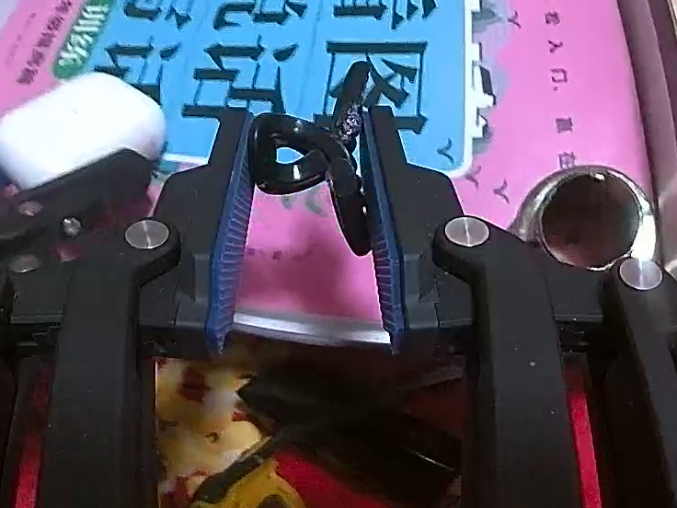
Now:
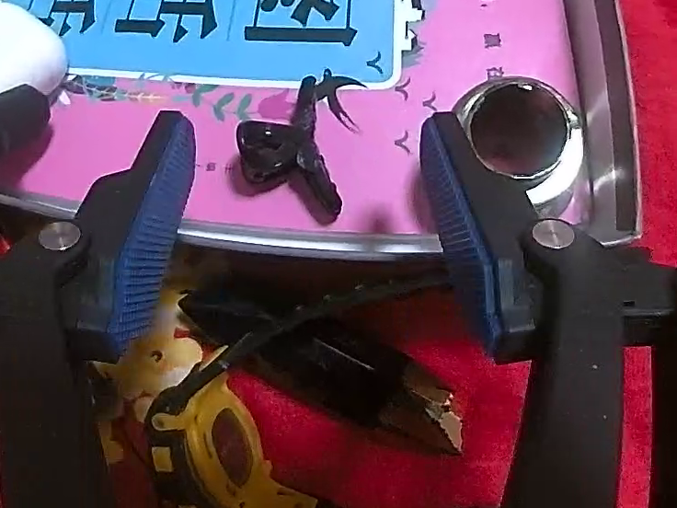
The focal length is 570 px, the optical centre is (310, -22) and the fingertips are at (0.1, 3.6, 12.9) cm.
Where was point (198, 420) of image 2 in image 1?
out of view
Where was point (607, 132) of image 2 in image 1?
out of view
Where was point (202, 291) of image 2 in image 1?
[262, 377]
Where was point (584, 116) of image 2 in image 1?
[656, 201]
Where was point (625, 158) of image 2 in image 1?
out of view
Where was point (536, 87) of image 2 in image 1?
[609, 176]
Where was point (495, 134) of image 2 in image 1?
[566, 224]
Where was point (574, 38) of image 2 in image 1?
[646, 120]
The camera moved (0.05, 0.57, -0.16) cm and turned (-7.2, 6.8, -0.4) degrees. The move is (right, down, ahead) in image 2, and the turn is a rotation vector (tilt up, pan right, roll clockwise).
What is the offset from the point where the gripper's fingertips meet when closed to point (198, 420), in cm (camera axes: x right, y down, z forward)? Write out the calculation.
Match in image 1: out of view, so can't triangulate
Estimated depth ≈ 10.6 cm
Right of the camera ≈ -2.7 cm
Down from the camera ≈ 10.8 cm
Offset = (right, down, depth) − fingertips = (-2.7, 10.8, 10.6) − (0.1, 3.6, 12.9) = (-2.8, 7.2, -2.3) cm
Is that point where the fingertips would close? no
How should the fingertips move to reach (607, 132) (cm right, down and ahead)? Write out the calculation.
Match in image 1: out of view, so can't triangulate
Estimated depth ≈ 14.0 cm
Right of the camera ≈ 8.3 cm
Down from the camera ≈ 4.3 cm
Offset = (right, down, depth) − fingertips = (8.3, 4.3, 14.0) − (0.1, 3.6, 12.9) = (8.2, 0.7, 1.1) cm
Is that point where the fingertips would close? no
